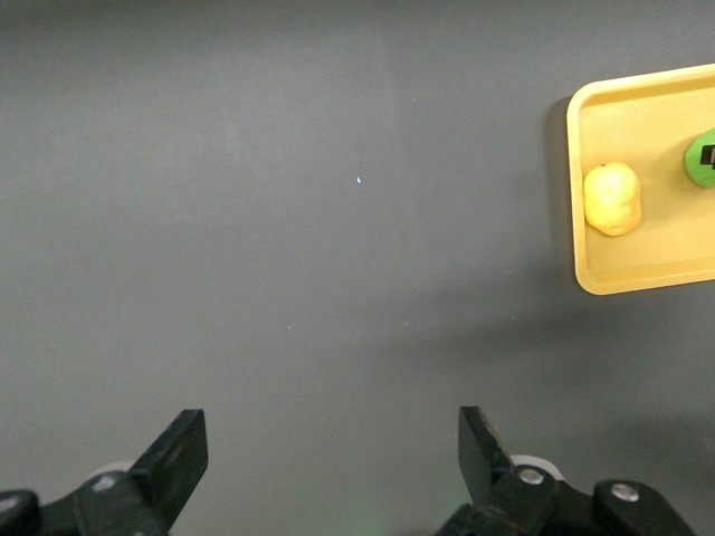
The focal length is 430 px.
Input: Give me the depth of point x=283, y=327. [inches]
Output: 23.5 in
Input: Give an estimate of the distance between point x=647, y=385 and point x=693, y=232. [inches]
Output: 8.7 in
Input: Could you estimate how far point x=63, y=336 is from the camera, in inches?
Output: 23.6 in
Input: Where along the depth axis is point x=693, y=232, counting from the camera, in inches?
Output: 22.3 in
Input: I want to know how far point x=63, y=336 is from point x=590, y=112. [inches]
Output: 30.1 in
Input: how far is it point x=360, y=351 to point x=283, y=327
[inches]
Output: 4.4 in
